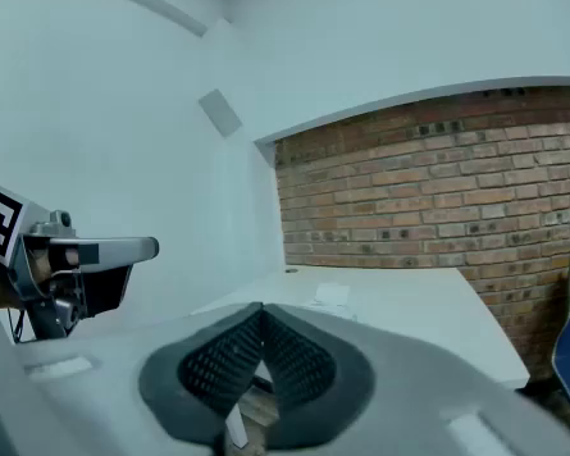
**How far away from the viewer does pixel (136, 115) sit? A rough figure will do.**
21 inches.

**Pixel (427, 205) is further than pixel (113, 151) by how much? A rough figure will do.**
About 9 inches.

**Is pixel (114, 325) located more distant from the camera compared to pixel (285, 223)? Yes or no?**
no

**Give the depth of pixel (109, 163) relative to the camera. A rough figure will do.**
It's roughly 19 inches from the lens.

